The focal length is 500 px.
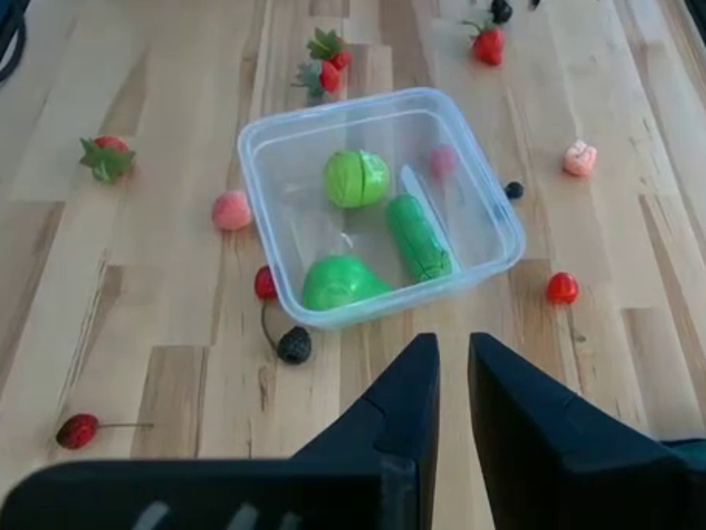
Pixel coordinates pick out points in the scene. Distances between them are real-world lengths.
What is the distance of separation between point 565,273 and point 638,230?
97mm

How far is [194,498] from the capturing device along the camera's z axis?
37mm

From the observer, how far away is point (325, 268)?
363 millimetres

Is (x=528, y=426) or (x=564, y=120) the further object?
(x=564, y=120)

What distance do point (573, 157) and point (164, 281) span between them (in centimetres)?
35.8

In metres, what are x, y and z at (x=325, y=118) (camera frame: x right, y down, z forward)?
(-0.020, -0.111, 0.388)

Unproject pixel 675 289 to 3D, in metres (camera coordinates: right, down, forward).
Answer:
(0.269, 0.020, 0.391)

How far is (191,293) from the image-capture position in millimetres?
388

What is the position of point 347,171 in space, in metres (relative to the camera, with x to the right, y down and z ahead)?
(-0.003, -0.074, 0.401)

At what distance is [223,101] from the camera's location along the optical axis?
47.0 centimetres

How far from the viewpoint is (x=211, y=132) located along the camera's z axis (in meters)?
0.454

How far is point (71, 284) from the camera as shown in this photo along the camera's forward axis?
0.391 m

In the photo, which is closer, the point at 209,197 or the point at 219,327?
the point at 219,327

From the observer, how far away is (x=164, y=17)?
0.522 meters

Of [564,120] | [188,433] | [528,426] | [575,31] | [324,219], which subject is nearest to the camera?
[528,426]

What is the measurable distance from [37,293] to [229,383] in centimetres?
15.8

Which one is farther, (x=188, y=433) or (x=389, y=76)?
(x=389, y=76)

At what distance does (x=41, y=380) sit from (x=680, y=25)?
2.329 feet

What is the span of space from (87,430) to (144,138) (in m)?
0.243

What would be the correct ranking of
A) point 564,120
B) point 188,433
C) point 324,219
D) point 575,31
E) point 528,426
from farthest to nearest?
1. point 575,31
2. point 564,120
3. point 324,219
4. point 188,433
5. point 528,426

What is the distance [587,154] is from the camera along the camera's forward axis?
433 mm

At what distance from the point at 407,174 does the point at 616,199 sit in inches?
7.51

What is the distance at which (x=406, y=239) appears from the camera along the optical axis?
0.387 m
